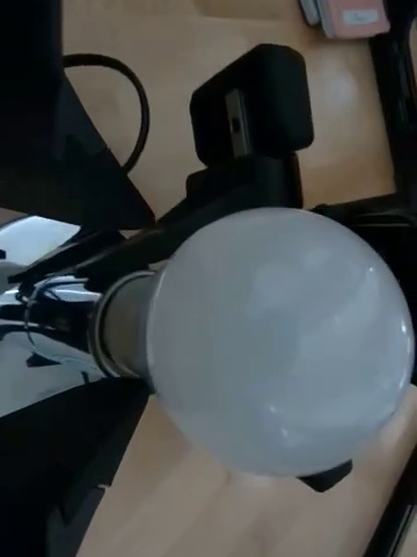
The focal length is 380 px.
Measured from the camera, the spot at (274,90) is 140 mm away.
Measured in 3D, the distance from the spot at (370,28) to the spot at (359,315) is 417 mm.
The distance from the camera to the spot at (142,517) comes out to 211 mm.
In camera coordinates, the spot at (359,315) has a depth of 68 mm.
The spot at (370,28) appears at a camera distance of 367 mm.
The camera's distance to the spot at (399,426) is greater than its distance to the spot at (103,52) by 253 mm.
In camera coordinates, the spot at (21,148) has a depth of 52 mm.
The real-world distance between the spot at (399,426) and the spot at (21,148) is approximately 508 mm.
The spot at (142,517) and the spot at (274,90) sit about 223 mm from each other.
